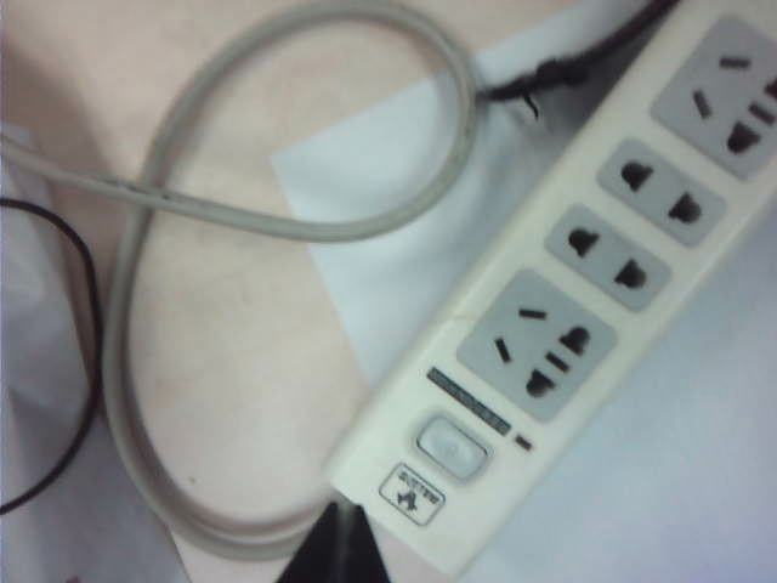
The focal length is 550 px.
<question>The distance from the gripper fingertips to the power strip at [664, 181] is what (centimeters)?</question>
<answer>12.4 cm</answer>
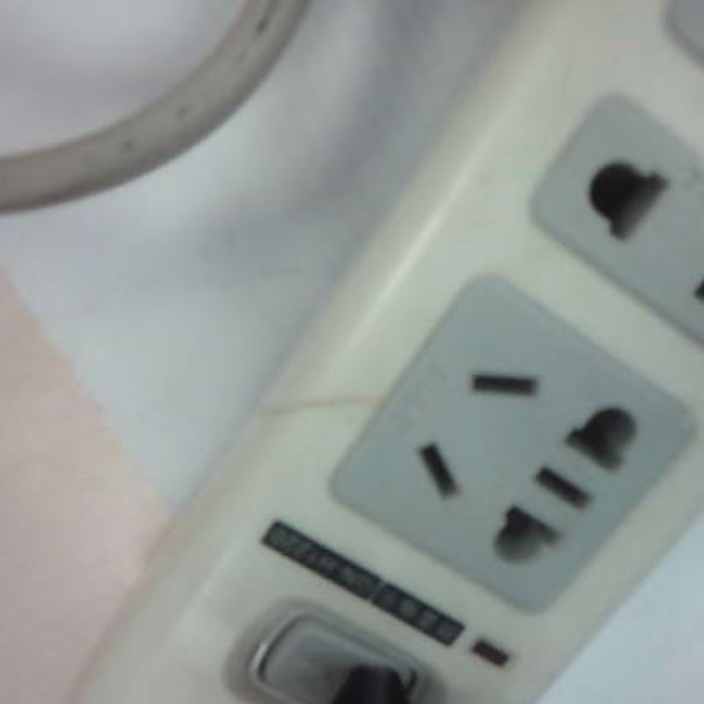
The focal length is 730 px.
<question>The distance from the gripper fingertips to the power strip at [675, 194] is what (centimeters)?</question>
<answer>7.0 cm</answer>
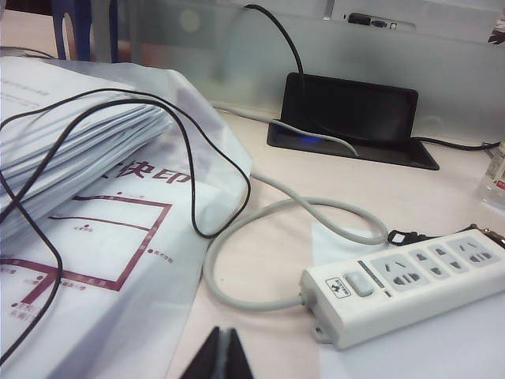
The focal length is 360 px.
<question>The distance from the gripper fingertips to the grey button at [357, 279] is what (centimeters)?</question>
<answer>19.8 cm</answer>
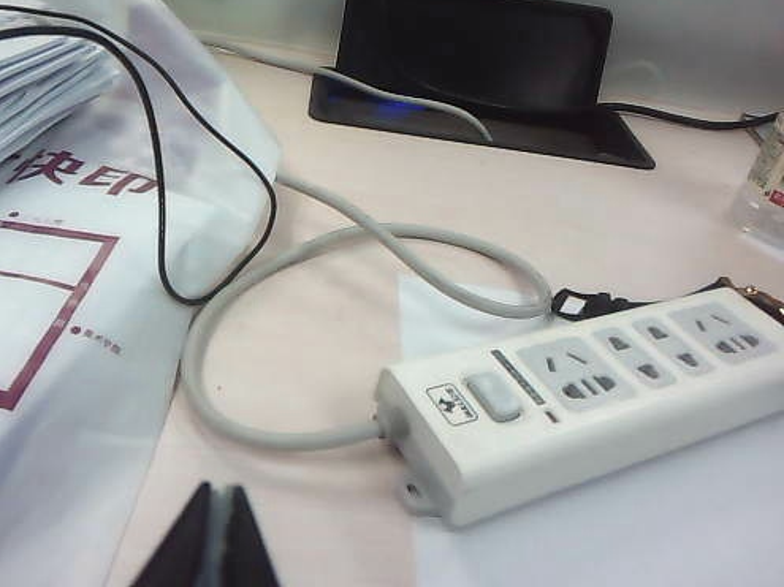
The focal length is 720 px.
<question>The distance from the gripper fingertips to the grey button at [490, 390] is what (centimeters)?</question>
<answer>19.9 cm</answer>
